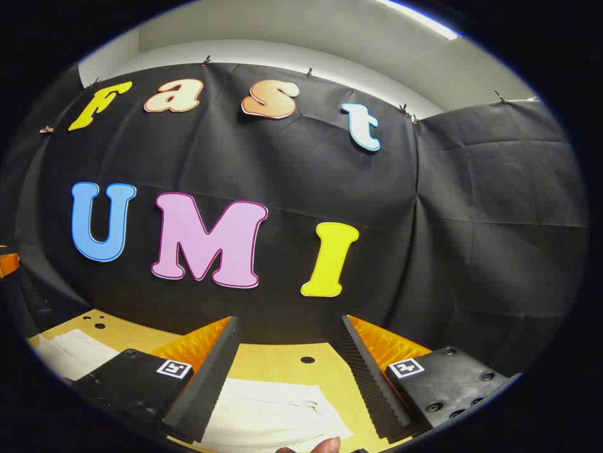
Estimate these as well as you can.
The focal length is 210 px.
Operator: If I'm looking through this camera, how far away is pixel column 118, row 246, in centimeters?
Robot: 54.6 cm
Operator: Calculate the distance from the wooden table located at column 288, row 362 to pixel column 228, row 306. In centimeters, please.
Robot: 36.3 cm
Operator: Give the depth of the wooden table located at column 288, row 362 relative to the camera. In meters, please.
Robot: 0.620 m
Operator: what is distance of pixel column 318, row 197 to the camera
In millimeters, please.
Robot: 902 mm
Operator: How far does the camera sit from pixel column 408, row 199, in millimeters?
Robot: 1035 mm
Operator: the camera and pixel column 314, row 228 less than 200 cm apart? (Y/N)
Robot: Y
